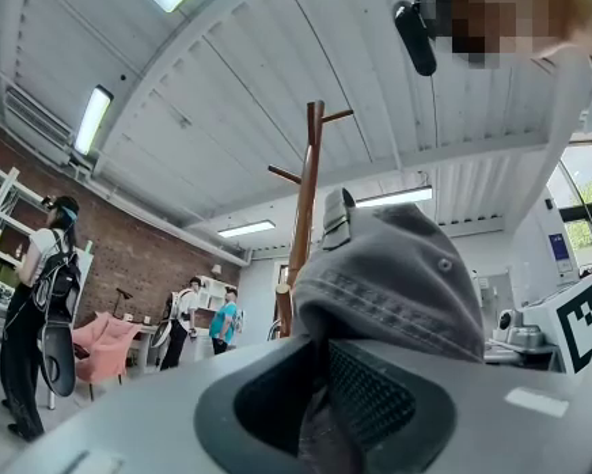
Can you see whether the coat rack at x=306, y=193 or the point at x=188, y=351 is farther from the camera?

point at x=188, y=351

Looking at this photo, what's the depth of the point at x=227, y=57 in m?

1.31

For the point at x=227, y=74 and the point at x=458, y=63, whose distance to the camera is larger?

point at x=227, y=74

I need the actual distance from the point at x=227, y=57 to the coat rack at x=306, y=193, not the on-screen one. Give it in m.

1.75

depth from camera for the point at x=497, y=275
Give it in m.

2.07

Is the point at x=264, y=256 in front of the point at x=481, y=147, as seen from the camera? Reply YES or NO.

NO

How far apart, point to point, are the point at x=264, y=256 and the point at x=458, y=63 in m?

4.67

